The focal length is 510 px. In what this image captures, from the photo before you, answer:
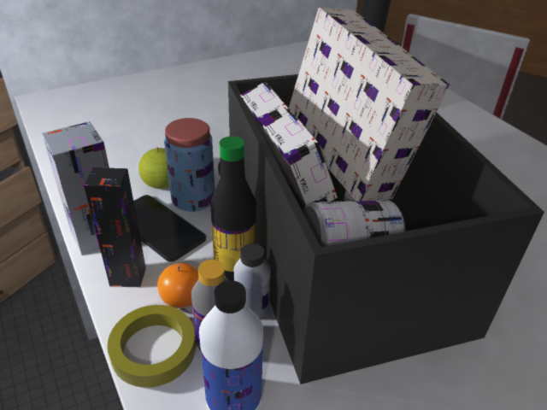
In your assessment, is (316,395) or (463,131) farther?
(463,131)

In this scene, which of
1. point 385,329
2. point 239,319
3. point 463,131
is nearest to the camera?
point 239,319

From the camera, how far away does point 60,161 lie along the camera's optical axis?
0.673 meters

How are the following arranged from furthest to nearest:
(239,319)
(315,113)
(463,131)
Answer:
(463,131)
(315,113)
(239,319)

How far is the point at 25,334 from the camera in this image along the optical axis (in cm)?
174.3

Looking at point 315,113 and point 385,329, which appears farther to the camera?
point 315,113

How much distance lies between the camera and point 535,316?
71.3 cm

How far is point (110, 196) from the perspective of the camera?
627 millimetres

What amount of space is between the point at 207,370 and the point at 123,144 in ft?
2.029

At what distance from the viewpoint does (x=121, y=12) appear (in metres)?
1.174

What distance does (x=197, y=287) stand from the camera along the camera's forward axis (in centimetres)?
59.4

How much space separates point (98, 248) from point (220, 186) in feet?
0.880

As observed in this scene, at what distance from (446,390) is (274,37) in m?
1.071

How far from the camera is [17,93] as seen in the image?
116.2 cm

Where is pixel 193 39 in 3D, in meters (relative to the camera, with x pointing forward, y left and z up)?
(1.299, 0.203, 0.420)

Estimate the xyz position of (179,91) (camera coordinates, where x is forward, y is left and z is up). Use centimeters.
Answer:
(120.4, 22.1, 26.7)

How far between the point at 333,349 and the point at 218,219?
214 mm

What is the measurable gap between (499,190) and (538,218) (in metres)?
0.059

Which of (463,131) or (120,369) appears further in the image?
(463,131)

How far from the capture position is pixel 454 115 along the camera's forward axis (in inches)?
45.44

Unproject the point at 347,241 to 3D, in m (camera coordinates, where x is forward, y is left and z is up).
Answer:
(0.575, -0.083, -0.041)

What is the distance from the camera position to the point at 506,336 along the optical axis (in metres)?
0.685

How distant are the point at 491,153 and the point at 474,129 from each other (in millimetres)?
94
